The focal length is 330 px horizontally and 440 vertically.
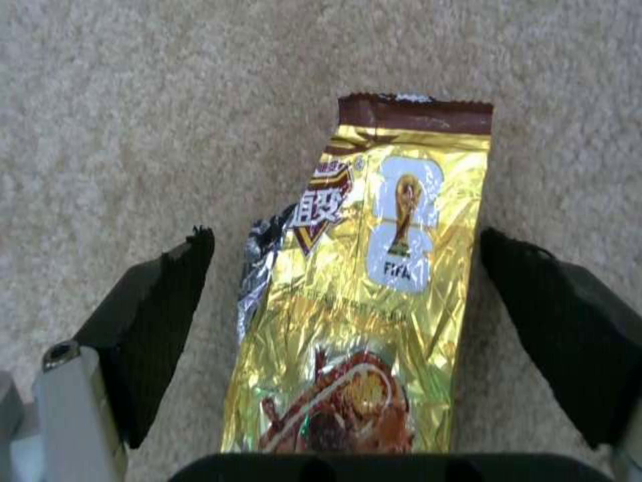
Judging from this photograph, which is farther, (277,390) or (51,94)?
(51,94)

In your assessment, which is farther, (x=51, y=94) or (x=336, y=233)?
(x=51, y=94)

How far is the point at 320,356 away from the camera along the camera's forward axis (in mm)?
96

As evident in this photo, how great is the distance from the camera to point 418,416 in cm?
9.1

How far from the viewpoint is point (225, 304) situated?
11.9cm

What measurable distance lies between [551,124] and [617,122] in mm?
21

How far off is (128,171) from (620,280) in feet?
0.59

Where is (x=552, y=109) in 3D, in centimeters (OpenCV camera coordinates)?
(8.1, -3.5, 11.5)

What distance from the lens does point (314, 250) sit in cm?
10.2

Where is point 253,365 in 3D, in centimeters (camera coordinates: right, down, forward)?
(-2.2, 2.9, 10.1)

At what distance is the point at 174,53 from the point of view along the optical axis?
135 mm

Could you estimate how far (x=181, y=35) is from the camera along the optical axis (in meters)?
0.14

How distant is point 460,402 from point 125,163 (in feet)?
0.47

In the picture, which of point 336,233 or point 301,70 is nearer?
point 336,233

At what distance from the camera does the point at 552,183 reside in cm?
11.2

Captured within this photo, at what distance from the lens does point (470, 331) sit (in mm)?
113

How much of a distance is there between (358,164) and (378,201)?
0.038 ft

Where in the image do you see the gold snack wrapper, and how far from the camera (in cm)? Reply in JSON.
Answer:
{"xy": [374, 269], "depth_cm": 9.8}
